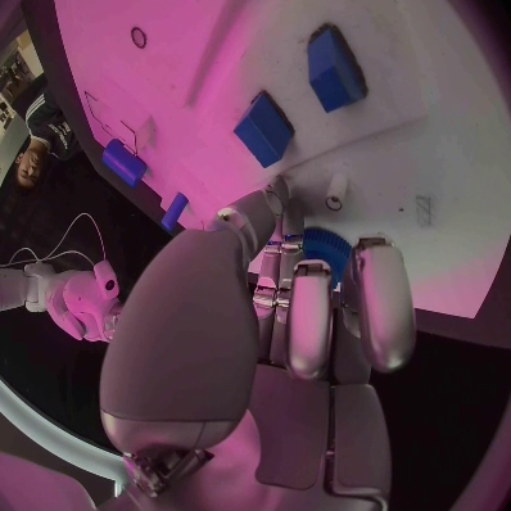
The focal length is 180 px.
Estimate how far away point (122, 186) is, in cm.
48.7
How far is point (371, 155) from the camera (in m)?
0.062
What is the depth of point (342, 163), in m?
0.077
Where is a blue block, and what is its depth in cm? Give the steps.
Location: (265, 129)
Edges: (247, 109), (283, 151)
Size in pixels = sqrt((283 - 247)^2 + (151 - 109)^2) = 55 px
True size ≈ 2.1 cm
Distance = focal length * true size / size in pixels = 180 * 2.1 / 55 = 6.9 cm
